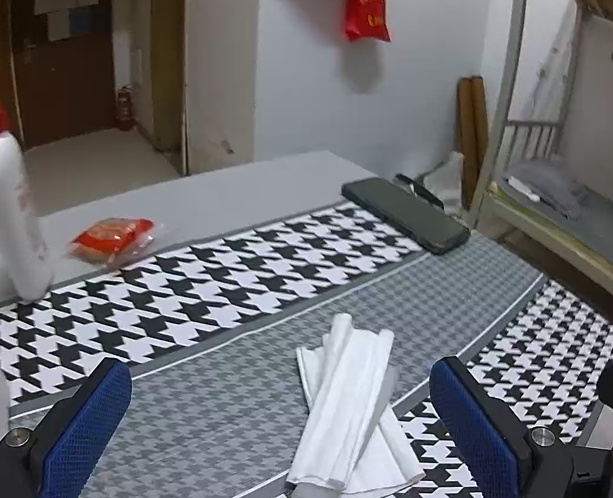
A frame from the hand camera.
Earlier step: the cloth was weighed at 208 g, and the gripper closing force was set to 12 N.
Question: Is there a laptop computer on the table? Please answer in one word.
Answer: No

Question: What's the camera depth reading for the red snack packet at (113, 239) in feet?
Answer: 1

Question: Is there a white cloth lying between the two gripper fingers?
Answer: Yes, a white cloth lies between the two gripper fingers.

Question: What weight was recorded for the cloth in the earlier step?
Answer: The cloth was recorded as weighing 208 g.

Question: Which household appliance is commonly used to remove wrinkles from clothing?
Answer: A clothes iron

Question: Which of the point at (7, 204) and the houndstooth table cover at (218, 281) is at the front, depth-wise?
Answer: point at (7, 204)

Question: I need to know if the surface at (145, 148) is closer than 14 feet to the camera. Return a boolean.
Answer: True

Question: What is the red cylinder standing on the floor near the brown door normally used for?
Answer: Putting out fires

